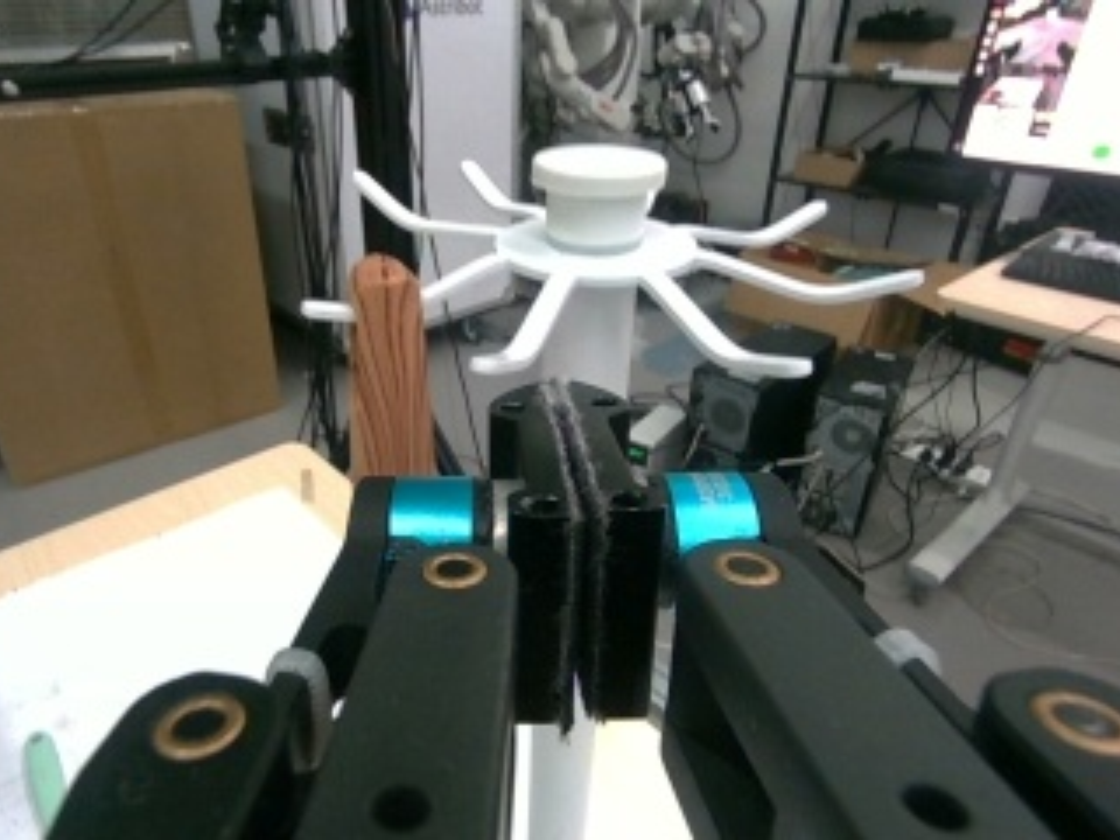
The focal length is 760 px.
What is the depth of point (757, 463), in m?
1.706
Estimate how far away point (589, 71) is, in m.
2.739
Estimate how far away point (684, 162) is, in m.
3.356
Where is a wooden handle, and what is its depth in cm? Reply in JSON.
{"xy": [393, 449], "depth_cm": 14.0}
